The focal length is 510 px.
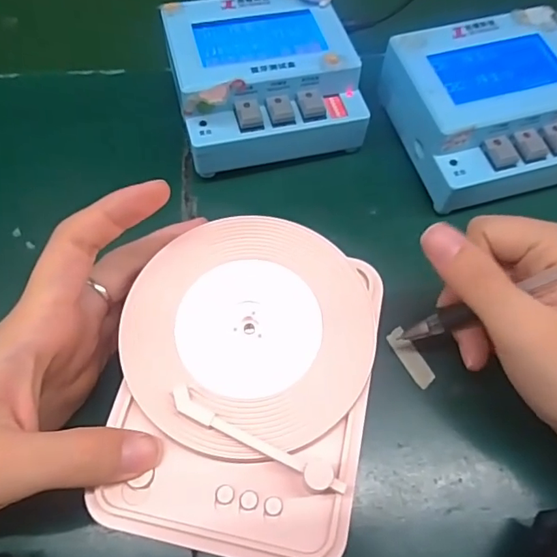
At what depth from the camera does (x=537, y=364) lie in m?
0.19

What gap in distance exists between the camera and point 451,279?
7.89 inches

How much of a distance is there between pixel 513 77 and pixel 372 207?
105mm

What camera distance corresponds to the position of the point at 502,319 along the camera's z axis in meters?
0.19

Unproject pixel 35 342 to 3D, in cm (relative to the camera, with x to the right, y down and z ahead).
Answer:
(-8.6, 2.2, 18.2)

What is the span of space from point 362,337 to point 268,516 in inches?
2.95

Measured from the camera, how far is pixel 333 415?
19.2cm

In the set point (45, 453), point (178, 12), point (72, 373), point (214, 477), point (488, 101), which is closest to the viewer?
point (45, 453)

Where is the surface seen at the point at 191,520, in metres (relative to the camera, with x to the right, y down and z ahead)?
(-0.031, 0.086, 0.183)

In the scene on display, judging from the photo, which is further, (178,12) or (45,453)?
(178,12)

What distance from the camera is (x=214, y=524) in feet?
0.60

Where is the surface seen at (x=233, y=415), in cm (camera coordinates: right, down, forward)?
(-1.6, 5.0, 18.8)

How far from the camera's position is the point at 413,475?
0.751 ft

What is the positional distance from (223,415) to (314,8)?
242 millimetres

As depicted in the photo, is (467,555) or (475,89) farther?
(475,89)

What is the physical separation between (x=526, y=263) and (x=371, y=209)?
103 mm

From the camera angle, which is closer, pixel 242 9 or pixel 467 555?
pixel 467 555

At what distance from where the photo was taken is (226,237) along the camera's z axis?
0.22m

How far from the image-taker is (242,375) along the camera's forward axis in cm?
20.1

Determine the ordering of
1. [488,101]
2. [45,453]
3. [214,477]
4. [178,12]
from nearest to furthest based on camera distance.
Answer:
[45,453] → [214,477] → [488,101] → [178,12]

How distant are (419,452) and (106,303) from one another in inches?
6.10

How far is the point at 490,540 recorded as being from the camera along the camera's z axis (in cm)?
21.7

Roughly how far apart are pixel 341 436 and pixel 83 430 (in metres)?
0.09
